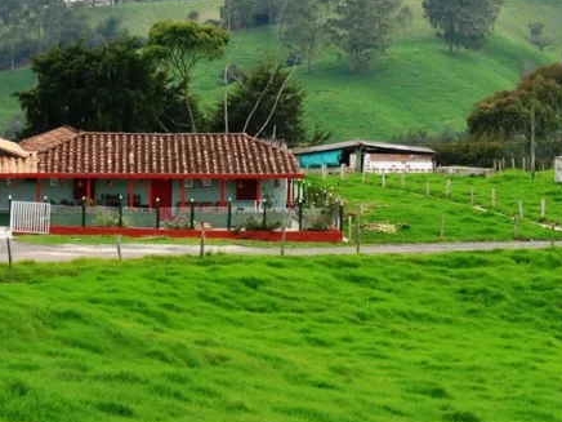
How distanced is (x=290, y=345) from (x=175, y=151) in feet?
96.0

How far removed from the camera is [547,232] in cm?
5127

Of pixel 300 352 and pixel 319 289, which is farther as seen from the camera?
pixel 319 289

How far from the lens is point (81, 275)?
37.0 metres

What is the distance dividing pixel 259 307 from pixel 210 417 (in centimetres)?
1370

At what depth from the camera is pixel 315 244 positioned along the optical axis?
49099mm

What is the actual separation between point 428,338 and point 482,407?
7.59 metres

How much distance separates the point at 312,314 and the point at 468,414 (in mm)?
10237

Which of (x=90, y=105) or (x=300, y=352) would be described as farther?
(x=90, y=105)

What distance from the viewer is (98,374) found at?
2333 cm

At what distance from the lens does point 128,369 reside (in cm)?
2400

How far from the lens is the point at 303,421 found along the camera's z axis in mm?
23270

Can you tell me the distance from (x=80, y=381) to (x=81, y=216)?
31.1 meters

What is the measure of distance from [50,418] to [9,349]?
4.47 metres

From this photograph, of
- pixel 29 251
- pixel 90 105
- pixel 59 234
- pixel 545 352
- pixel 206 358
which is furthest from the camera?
pixel 90 105

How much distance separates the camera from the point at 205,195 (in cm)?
5957

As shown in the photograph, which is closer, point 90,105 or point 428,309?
point 428,309

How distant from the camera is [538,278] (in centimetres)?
4170

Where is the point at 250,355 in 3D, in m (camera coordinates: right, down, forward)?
(-0.57, 2.79, 28.29)

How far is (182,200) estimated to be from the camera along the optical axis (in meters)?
59.1

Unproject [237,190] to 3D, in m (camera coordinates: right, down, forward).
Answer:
(-1.75, -0.85, 60.12)

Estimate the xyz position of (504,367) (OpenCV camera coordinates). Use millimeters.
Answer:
(4892, 3427, 31534)

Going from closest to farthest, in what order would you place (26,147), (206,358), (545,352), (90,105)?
(206,358), (545,352), (26,147), (90,105)
